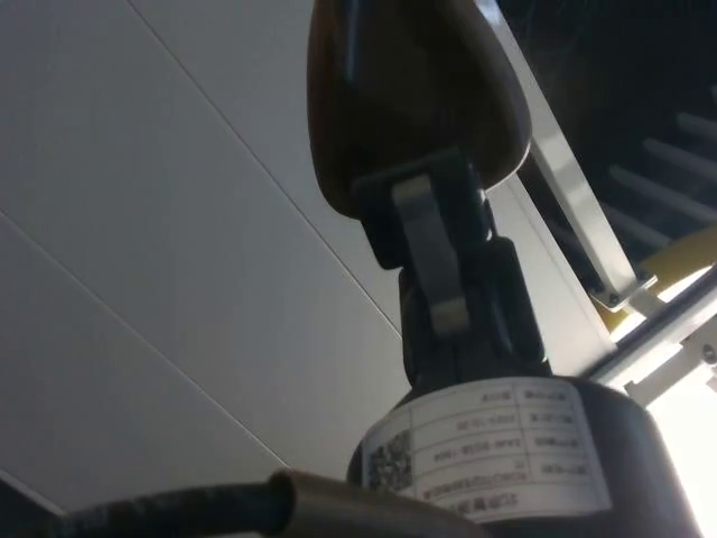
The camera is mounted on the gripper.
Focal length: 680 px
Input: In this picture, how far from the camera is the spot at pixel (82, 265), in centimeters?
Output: Its depth is about 126 cm.
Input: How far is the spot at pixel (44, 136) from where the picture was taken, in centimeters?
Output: 117 cm.
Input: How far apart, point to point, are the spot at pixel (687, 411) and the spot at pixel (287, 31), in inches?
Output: About 53 in, straight-line.
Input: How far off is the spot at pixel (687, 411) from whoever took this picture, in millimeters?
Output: Close to 1730 mm.
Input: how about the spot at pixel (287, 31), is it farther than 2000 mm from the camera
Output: no
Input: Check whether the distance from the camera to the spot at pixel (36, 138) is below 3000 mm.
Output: yes
